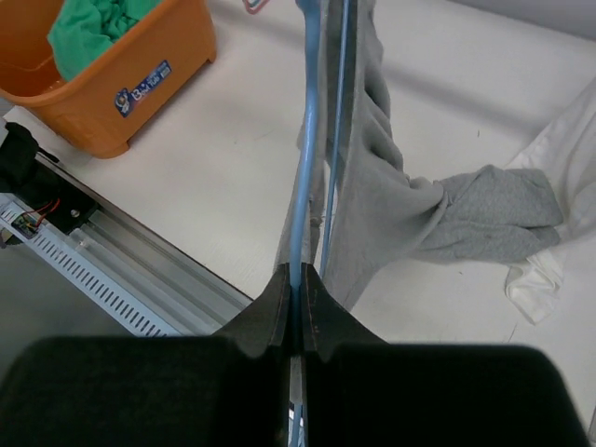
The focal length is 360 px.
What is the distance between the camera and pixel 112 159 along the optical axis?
0.643m

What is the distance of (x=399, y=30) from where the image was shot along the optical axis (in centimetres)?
70.8

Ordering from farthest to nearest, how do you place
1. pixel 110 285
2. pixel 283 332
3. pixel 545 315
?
1. pixel 110 285
2. pixel 545 315
3. pixel 283 332

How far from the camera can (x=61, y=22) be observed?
562 mm

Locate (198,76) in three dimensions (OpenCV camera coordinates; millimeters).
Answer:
(-196, -297, 709)

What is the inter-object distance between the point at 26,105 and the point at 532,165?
2.378 ft

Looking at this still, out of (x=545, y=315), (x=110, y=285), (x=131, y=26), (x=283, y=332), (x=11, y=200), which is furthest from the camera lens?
(x=11, y=200)

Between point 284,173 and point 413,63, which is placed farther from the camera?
point 413,63

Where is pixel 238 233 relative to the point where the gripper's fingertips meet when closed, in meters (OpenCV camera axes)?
(-0.090, -0.010, 0.404)

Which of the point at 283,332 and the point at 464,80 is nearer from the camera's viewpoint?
the point at 283,332

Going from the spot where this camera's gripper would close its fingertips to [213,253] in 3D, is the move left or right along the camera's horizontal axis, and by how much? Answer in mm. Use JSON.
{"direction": "left", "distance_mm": 126}

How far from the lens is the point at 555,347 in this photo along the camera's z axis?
0.445m

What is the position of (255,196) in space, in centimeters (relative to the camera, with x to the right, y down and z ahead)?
(-6.9, -5.1, 57.8)

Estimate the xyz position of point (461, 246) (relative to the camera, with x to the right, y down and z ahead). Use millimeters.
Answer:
(228, 25, 507)

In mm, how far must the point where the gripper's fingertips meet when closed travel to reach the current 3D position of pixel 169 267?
435

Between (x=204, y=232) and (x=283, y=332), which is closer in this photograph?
(x=283, y=332)

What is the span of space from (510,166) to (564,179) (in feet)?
0.237

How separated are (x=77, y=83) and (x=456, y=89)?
0.596m

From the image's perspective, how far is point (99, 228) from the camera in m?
0.580

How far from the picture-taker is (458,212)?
0.508m

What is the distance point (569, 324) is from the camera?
455 millimetres

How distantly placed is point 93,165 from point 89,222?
11.8 cm

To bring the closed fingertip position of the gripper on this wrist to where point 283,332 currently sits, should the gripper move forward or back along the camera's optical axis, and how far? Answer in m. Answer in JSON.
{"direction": "back", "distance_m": 0.069}

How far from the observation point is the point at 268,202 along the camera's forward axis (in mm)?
570

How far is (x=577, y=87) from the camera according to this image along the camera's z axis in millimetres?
607

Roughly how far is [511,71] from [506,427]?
2.511 feet

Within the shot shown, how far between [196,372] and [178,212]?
58.0 cm
